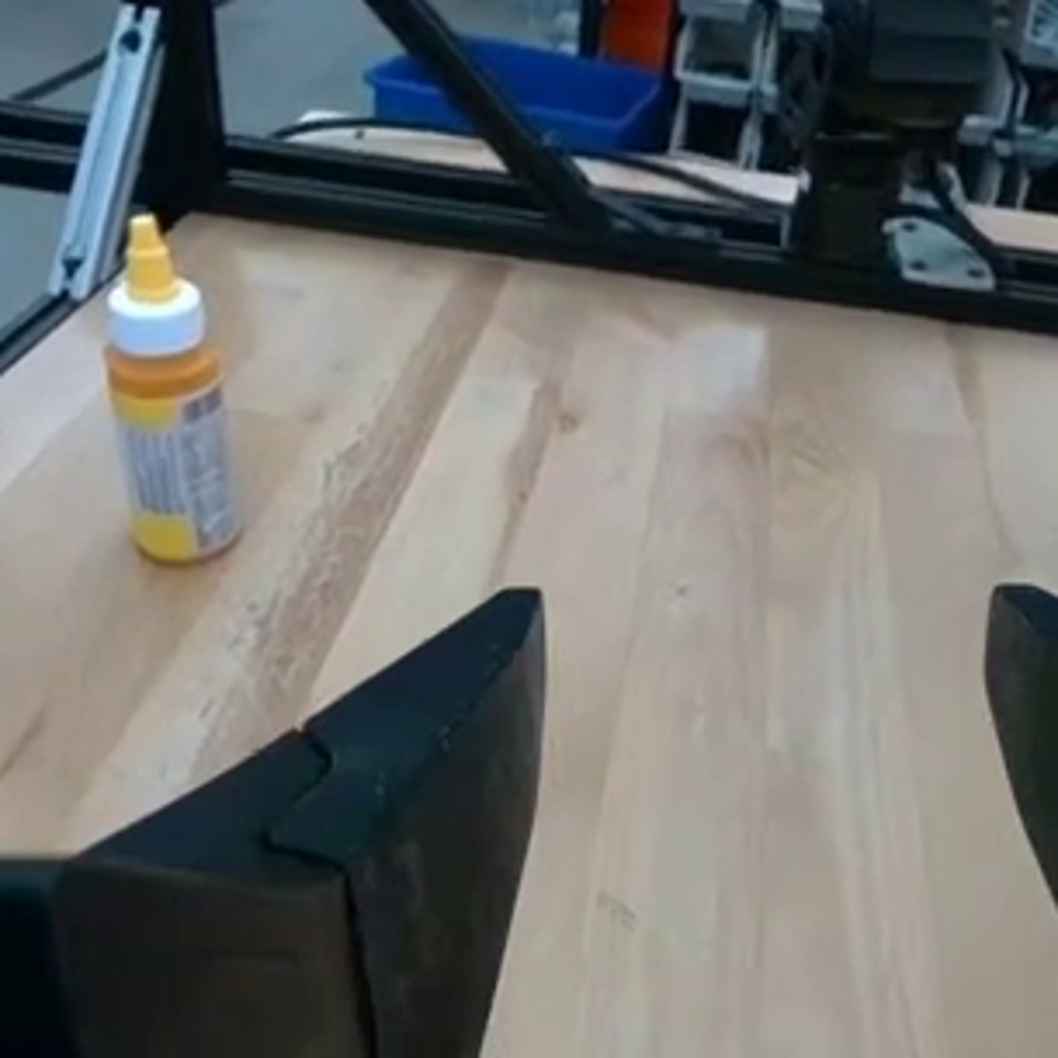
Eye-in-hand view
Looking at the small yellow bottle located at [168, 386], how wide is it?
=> 1.3 inches
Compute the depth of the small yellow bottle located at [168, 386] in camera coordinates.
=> 13.7 inches
